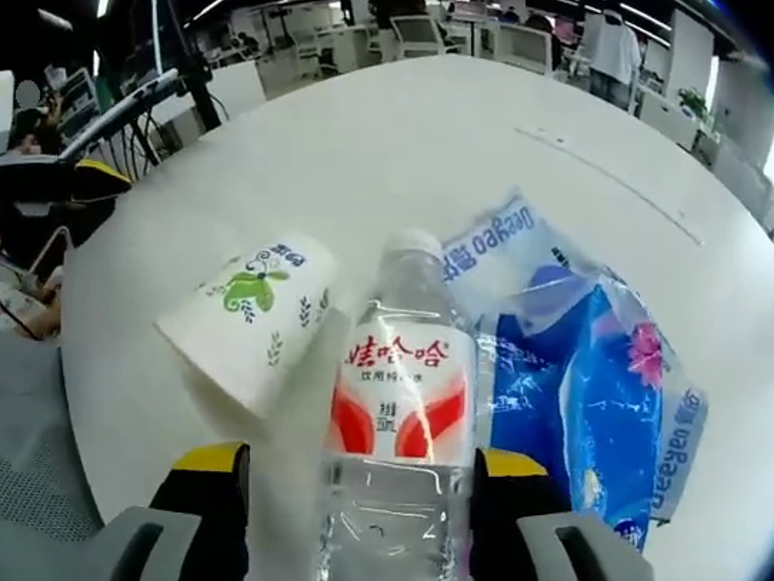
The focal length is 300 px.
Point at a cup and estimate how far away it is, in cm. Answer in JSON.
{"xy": [246, 327], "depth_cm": 11.3}
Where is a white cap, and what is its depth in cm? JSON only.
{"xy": [410, 240], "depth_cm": 14.2}
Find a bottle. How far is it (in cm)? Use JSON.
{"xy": [397, 451], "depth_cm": 8.1}
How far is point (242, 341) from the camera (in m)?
0.110
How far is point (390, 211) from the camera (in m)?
0.219
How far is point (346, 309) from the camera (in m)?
0.176
